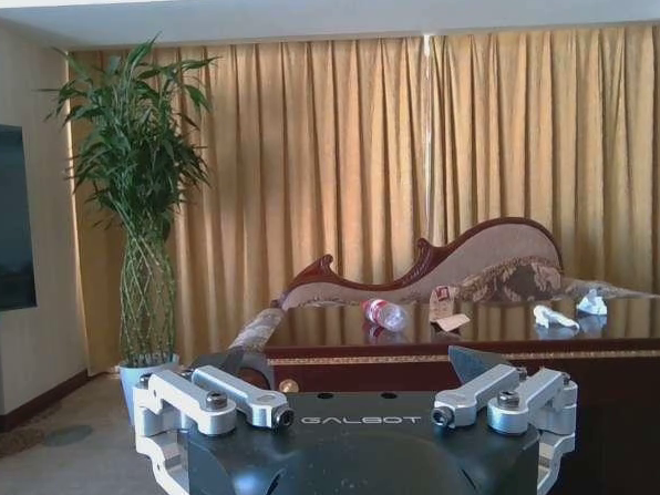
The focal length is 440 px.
Depth reading at the surface at x=553, y=178? Round it. Answer: 10 feet.
Need the closer of the surface at x=202, y=47 and the surface at x=82, y=22 to the camera. Answer: The surface at x=82, y=22.
what depth is the surface at x=301, y=257 at
Round it. Answer: 10 feet.
Taking depth into account, what's the distance between the surface at x=82, y=22 and the surface at x=142, y=130? Round it. Answer: 3 feet.
What depth would a depth sensor at the camera report for the surface at x=439, y=364? Round it. Answer: 3 feet.
